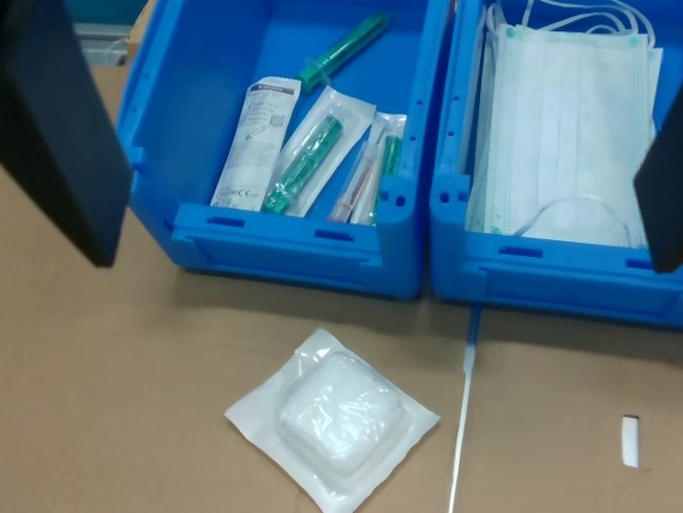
> depth of the cotton packet
Tell me briefly. If something is missing from the image, reply "NOT_FOUND".
I'd estimate 0.357 m.
> Give the pixel coordinates of the cardboard. If something is missing from the image, reply "NOT_FOUND".
x=115, y=397
